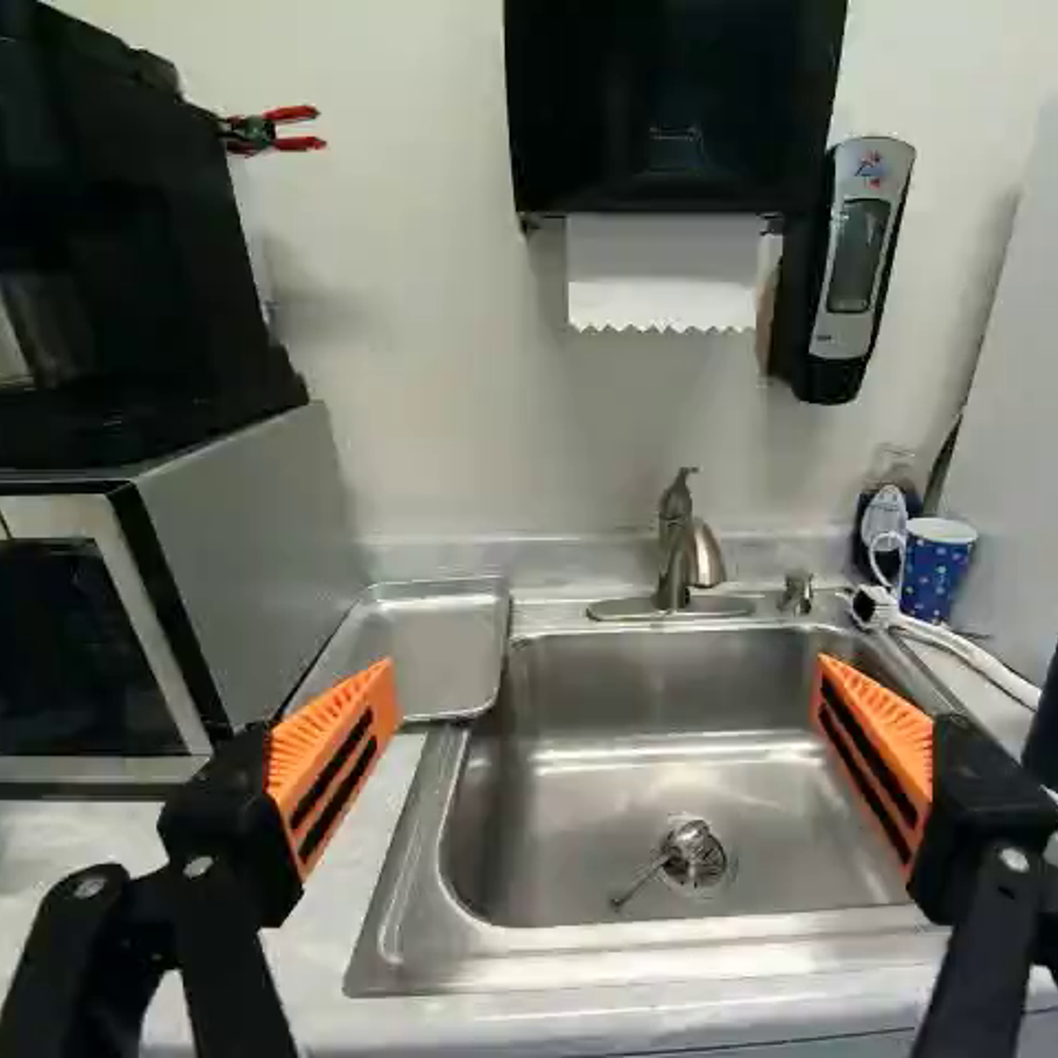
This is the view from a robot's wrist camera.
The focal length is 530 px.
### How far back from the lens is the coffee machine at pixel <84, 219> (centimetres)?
~42.3 centimetres

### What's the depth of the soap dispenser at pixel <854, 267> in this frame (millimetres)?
~637 millimetres

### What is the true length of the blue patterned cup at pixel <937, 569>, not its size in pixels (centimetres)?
~14.6 centimetres

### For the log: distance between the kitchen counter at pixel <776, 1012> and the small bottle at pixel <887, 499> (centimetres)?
~66.2 centimetres

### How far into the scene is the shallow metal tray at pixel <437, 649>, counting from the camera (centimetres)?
~72.0 centimetres

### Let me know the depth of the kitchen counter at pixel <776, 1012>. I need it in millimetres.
~359 millimetres

